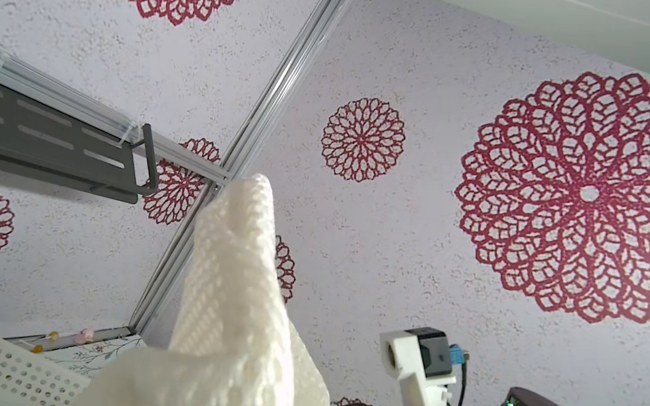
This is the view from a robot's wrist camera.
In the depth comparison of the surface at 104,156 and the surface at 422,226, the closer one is the surface at 104,156.
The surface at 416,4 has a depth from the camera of 81.0 cm.
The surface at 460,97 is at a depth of 75.4 cm.
